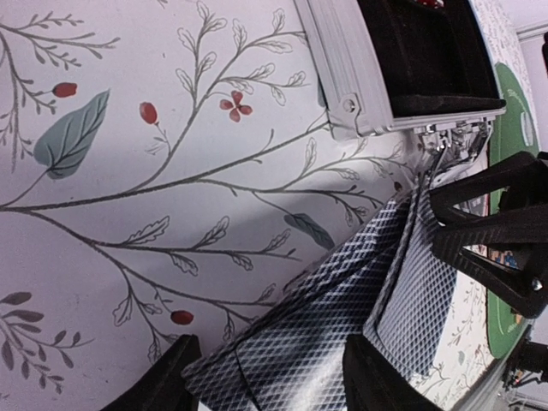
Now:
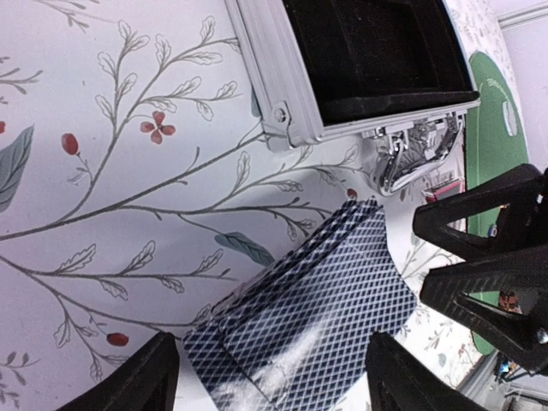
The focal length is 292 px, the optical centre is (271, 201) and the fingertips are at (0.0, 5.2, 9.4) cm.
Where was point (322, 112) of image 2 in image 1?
[392, 105]
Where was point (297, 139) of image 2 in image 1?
[365, 129]
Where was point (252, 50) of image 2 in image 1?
[321, 44]
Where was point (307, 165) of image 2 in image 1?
[363, 156]
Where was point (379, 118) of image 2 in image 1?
[431, 116]
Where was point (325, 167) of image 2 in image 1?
[377, 159]
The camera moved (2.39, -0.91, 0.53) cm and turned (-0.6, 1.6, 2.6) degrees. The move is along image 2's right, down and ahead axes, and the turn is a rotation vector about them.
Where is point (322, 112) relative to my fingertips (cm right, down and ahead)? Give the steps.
Same point in image 1: (392, 105)
Lens distortion: too large to triangulate
Estimated depth ≈ 9.8 cm
Right of the camera = (x − centre x) × depth / focal length = (322 − 271) × 9.8 / 292 = 1.7 cm
Down from the camera = (y − centre y) × depth / focal length = (112 − 201) × 9.8 / 292 = -3.0 cm
From the fingertips = (right, down, depth) − fingertips = (1.7, -3.0, 9.8) − (0.0, 5.2, 9.4) = (1.7, -8.2, 0.4) cm
Between the fingers? no
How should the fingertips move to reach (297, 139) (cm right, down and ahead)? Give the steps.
Same point in image 1: (365, 129)
Lens distortion: too large to triangulate
Estimated depth ≈ 10.7 cm
Right of the camera = (x − centre x) × depth / focal length = (297 − 271) × 10.7 / 292 = 1.0 cm
Down from the camera = (y − centre y) × depth / focal length = (139 − 201) × 10.7 / 292 = -2.3 cm
From the fingertips = (right, down, depth) − fingertips = (1.0, -2.3, 10.7) − (0.0, 5.2, 9.4) = (1.0, -7.5, 1.3) cm
Between the fingers? no
